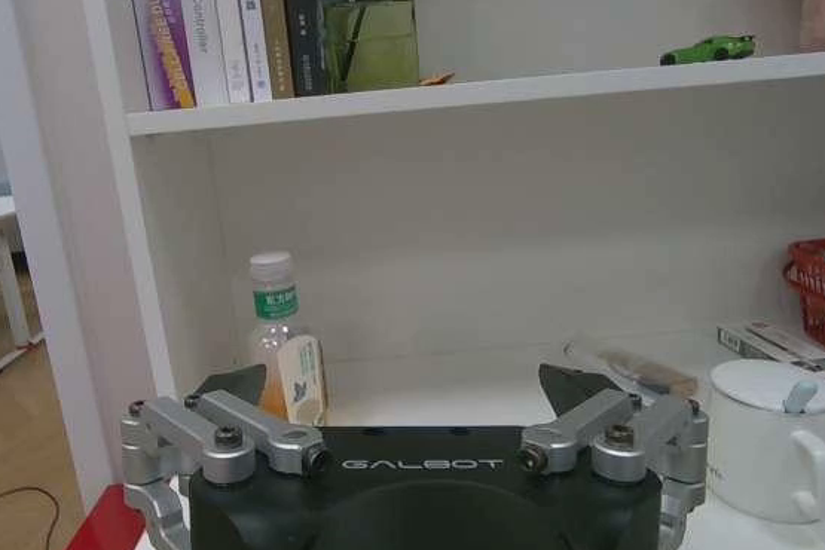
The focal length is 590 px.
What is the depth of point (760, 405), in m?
0.432
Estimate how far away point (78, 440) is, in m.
0.820
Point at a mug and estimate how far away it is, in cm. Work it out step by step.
Location: (776, 436)
Endpoints: (773, 361), (773, 521)
Apparent size = 521 - 361 = 160 px
Physical size ≈ 12.2 cm
Distance from the camera = focal length × physical size / apparent size = 590 × 12.2 / 160 = 45.0 cm
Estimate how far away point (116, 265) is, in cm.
76.8
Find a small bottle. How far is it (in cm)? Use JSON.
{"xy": [280, 356], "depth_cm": 54.3}
